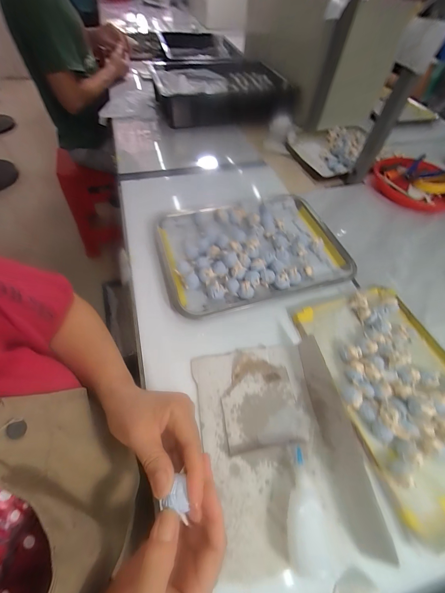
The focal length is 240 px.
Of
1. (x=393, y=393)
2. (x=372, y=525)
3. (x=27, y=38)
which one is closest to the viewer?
(x=372, y=525)

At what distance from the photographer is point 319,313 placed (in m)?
0.411

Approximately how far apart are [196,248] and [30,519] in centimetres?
39.3

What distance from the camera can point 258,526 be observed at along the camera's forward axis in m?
0.261

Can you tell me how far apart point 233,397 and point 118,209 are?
1.319 meters

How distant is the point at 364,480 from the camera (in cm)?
26.0

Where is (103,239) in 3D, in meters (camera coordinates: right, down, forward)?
(-0.699, -0.334, 1.405)

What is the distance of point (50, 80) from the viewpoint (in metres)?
0.831

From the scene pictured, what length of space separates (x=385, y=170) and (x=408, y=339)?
0.528 metres

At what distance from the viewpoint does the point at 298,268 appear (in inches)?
17.77

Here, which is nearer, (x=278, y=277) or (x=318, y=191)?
(x=278, y=277)

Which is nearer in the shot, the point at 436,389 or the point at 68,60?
the point at 436,389

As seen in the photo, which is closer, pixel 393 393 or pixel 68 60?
pixel 393 393

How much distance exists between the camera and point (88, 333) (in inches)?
12.57

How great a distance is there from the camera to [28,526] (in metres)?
0.175

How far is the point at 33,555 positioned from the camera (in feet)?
0.564

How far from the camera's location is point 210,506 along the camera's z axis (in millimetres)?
188

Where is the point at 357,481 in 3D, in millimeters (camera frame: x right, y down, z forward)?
(149, 204, 263)

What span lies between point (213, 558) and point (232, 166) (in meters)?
0.738

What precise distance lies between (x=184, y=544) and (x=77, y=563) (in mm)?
82

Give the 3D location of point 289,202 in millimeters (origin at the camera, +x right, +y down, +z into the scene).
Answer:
(159, -222, 566)

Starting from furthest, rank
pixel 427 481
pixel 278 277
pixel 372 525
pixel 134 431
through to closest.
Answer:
pixel 278 277 → pixel 427 481 → pixel 372 525 → pixel 134 431

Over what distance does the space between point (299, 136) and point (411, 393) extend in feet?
2.547
